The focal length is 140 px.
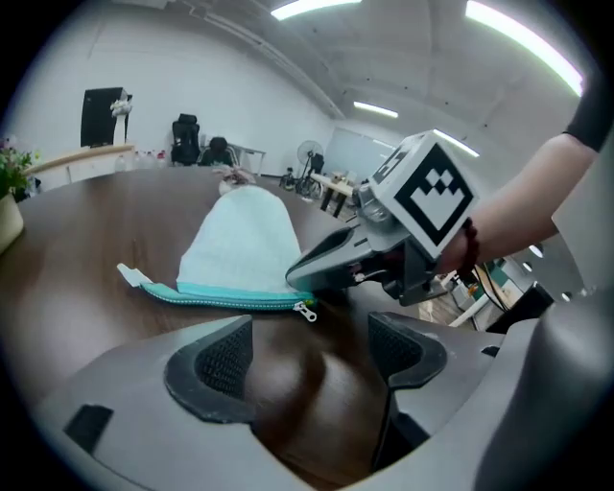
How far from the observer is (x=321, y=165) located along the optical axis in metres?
4.36

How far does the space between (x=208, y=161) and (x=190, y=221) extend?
2.05 metres

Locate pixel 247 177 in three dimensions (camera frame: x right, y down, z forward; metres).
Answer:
(-0.131, -0.138, 0.270)

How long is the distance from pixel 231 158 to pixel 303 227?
210.3 cm

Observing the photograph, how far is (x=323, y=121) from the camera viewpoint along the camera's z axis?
3969 mm

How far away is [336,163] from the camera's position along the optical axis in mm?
4774

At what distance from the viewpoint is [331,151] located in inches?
185.47

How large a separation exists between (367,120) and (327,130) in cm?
143.3

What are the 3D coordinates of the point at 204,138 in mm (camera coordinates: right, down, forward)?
(-1881, -1890, 1891)

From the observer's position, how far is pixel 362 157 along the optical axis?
14.072 ft

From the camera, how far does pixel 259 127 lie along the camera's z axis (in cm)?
271.6

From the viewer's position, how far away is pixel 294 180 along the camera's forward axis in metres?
3.48

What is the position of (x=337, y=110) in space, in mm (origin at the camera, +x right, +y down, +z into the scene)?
(826, -4204, 3548)

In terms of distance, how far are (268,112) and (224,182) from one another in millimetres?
3856

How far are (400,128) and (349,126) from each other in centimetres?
170.3

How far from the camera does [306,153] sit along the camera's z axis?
393.0 centimetres

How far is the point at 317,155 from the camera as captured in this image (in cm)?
415.7
